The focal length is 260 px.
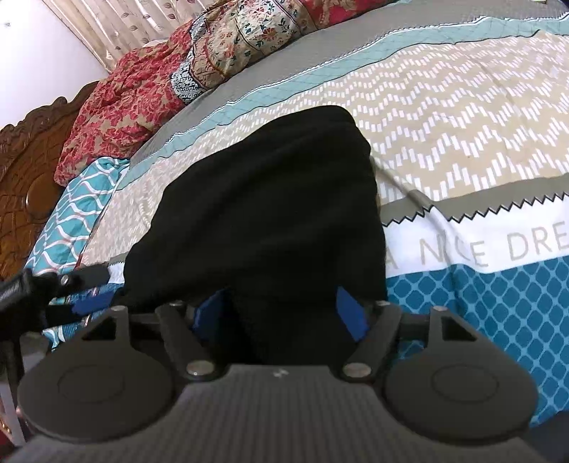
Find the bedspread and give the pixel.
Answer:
(462, 125)

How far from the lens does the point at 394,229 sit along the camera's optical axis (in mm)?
155

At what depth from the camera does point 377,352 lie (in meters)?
0.061

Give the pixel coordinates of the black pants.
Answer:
(263, 214)

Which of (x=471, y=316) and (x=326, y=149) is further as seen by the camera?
(x=326, y=149)

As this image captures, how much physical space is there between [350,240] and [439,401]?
100 mm

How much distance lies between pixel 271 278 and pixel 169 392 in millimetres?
87

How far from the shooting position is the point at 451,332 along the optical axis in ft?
0.225

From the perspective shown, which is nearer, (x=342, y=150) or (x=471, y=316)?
(x=471, y=316)

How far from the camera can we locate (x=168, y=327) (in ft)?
0.240

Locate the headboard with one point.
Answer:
[28, 167]

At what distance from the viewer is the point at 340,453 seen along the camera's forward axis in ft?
0.104

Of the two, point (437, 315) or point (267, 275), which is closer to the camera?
point (437, 315)

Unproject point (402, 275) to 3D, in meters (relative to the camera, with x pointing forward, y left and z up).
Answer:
(0.134, -0.064, -0.024)

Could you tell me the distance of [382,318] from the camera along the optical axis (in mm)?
81

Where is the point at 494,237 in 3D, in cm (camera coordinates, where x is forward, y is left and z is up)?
(10.8, -11.1, -0.4)

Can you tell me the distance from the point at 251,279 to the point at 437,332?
3.52 inches

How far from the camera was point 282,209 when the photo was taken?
141 millimetres

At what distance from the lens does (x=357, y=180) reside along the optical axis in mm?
146

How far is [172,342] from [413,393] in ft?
0.207
